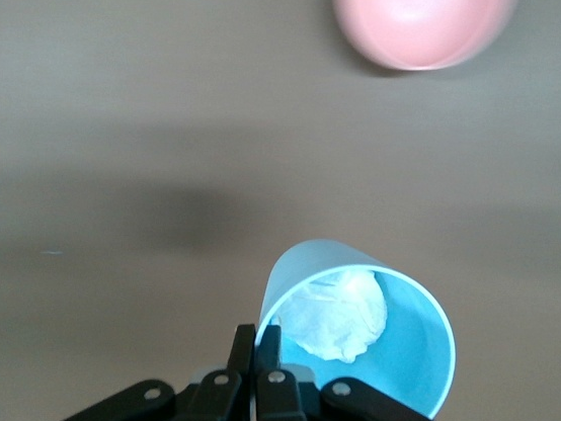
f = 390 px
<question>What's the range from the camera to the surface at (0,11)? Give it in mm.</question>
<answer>It's about 400 mm away.</answer>
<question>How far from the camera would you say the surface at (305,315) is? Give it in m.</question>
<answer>About 0.207 m from the camera.</answer>
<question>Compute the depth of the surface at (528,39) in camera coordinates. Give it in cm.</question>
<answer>Its depth is about 36.4 cm.</answer>
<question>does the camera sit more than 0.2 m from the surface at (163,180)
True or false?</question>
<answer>True</answer>
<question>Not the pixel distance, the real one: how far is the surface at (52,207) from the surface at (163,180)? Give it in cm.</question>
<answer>Best guess: 14.0 cm.</answer>
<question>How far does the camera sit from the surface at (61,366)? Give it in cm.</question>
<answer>It's roughly 51.8 cm from the lens.</answer>
